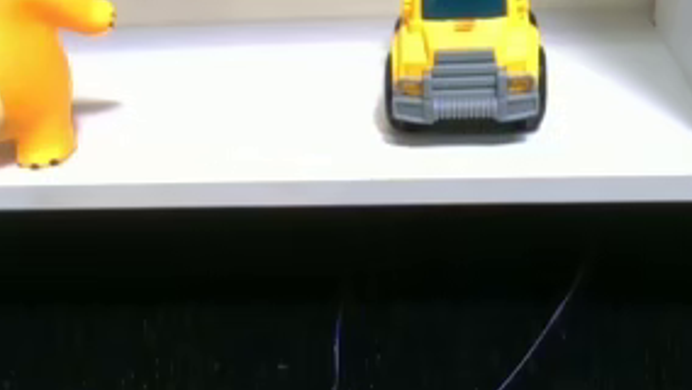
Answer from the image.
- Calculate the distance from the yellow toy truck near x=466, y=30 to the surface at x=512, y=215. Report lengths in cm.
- The straight-line distance between the yellow toy truck near x=466, y=30 and the surface at x=512, y=215 is 16.6cm.
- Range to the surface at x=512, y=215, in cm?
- The depth of the surface at x=512, y=215 is 45.4cm.
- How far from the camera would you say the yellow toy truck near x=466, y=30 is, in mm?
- In this image, the depth of the yellow toy truck near x=466, y=30 is roughly 316mm.
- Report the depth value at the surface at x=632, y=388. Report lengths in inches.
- From where the picture was taken, the surface at x=632, y=388 is about 12.6in away.
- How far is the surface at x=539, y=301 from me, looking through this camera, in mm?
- The distance from the camera to the surface at x=539, y=301 is 382mm.
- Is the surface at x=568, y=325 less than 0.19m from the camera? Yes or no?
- No.
